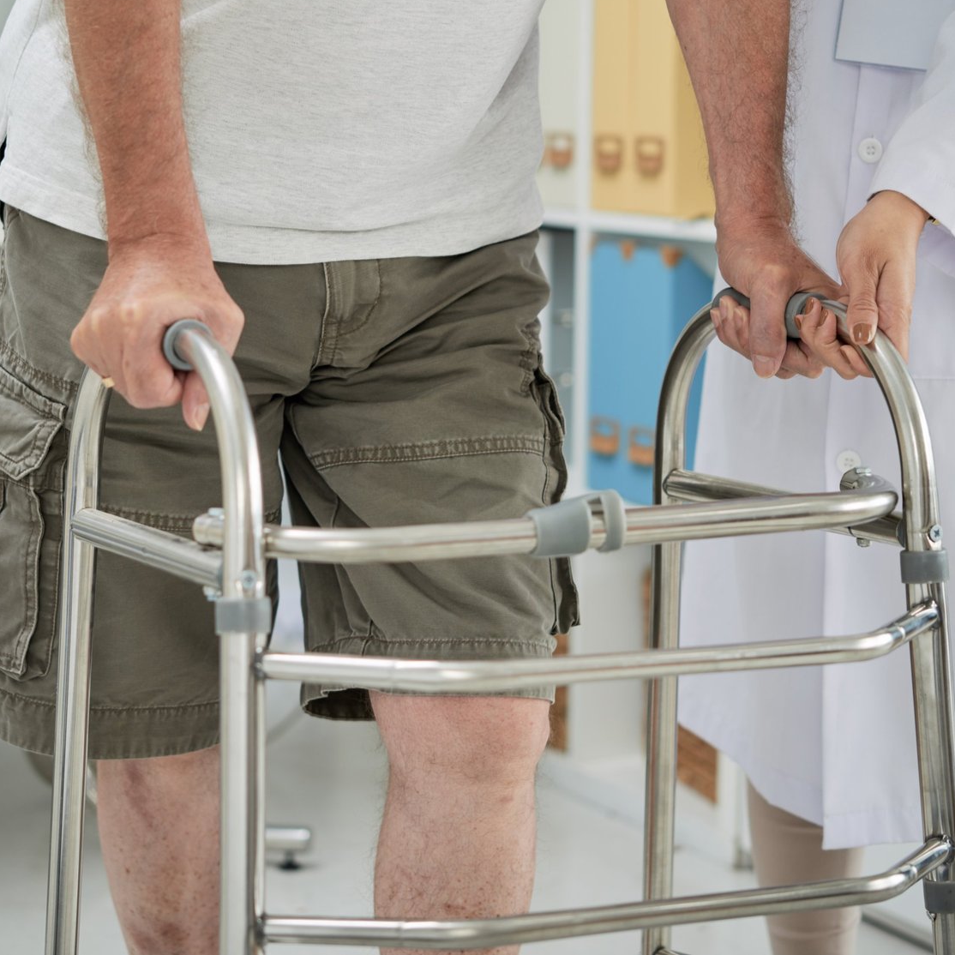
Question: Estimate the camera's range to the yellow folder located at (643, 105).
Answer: Its depth is about 308.5 cm.

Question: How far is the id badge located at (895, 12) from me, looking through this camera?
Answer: 188.3 cm or so.

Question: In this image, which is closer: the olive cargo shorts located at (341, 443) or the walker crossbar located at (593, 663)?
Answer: That would be the walker crossbar.

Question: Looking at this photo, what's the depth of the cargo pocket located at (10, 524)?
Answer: It's roughly 180.1 cm from the lens.

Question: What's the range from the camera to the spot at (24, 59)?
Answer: Maybe 179.5 cm.

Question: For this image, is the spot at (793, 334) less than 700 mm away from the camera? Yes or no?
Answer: no

